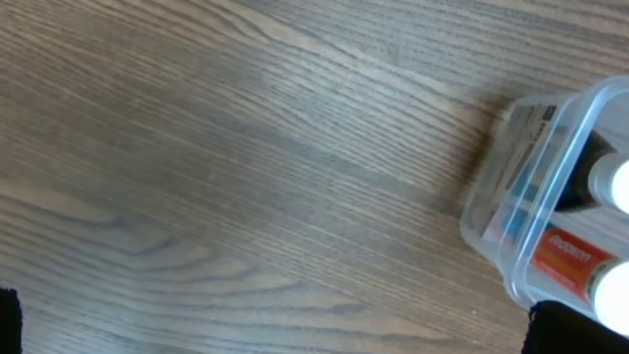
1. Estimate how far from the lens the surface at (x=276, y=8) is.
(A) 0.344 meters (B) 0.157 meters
A
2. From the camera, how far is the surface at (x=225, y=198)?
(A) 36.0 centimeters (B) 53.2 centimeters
A
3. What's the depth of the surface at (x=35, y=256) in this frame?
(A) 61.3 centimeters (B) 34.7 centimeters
B
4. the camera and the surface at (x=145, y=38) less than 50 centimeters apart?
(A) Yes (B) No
A
